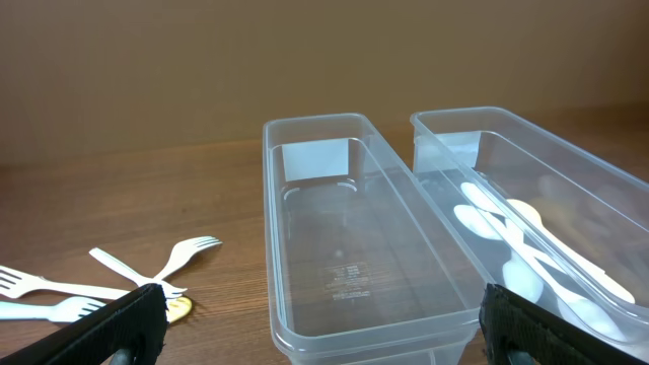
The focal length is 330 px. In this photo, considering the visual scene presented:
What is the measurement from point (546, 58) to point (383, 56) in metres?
0.330

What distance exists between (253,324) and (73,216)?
311 millimetres

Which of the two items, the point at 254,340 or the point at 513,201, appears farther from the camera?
the point at 513,201

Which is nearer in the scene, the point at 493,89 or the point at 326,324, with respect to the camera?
the point at 326,324

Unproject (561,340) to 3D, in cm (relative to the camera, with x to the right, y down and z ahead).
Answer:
(4.6, 3.1, 6.4)

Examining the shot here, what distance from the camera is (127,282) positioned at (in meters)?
0.325

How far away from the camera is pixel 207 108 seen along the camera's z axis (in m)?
0.570

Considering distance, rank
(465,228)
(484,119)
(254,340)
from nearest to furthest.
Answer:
(254,340)
(465,228)
(484,119)

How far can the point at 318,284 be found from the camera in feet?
1.038

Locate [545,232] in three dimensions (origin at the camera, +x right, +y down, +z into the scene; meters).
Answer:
(0.240, 0.054, 0.357)

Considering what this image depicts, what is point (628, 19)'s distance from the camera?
61.6 cm

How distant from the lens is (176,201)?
444mm

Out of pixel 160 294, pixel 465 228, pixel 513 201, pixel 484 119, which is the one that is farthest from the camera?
pixel 484 119

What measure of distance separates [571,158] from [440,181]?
133 millimetres

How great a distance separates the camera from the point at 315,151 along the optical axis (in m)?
0.442

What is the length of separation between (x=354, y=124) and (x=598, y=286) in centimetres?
29.7

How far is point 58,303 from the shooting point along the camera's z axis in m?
0.304

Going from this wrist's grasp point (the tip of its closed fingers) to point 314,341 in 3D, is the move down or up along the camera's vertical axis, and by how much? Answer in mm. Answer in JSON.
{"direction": "down", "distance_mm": 47}

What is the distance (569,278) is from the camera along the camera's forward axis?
0.229m

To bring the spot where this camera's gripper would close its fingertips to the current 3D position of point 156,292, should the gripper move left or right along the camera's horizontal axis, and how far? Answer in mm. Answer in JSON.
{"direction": "left", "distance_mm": 46}

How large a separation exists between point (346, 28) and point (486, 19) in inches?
9.89

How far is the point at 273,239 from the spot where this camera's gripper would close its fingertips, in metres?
0.145

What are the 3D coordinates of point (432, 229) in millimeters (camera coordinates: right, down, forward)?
(83, 36, 255)

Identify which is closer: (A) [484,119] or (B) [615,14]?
(A) [484,119]

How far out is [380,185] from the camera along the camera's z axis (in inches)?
15.45

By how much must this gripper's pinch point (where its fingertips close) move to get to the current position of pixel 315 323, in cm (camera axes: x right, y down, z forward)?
(-0.7, 8.6, 18.5)

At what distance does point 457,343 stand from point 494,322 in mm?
121
